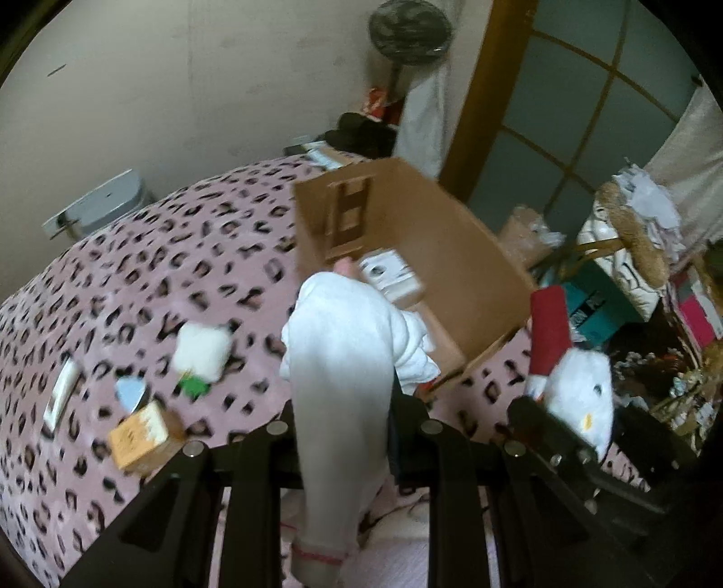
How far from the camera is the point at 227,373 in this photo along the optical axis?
29.0cm

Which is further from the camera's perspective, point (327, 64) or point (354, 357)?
point (327, 64)

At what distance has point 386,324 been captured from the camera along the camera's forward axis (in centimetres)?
10.8

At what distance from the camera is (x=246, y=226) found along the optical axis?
0.434 m

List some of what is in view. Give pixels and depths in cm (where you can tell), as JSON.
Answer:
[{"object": "pink leopard-print bed cover", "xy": [136, 281], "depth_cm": 34.5}, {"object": "white card", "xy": [61, 394]}, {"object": "orange carton", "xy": [140, 437], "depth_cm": 19.0}, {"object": "small white plush", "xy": [201, 351], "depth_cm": 27.1}, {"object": "long white sock", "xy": [339, 362], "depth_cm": 9.2}]

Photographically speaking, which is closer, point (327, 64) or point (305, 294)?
point (305, 294)

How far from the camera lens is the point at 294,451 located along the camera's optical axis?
7.4 centimetres

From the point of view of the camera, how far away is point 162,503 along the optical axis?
4.4cm

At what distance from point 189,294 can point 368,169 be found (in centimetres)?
28.6

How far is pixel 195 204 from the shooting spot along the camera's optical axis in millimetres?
461

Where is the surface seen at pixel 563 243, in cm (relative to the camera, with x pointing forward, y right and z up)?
(79.5, 76.9, 22.0)

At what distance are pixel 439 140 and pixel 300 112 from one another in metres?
0.663

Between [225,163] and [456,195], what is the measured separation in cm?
116.8

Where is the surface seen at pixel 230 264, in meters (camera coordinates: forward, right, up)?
(0.379, -0.182, 0.057)

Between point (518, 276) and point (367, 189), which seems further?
point (367, 189)

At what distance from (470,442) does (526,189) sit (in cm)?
138.0

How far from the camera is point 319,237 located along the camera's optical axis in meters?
0.327

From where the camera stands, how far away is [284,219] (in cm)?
45.1
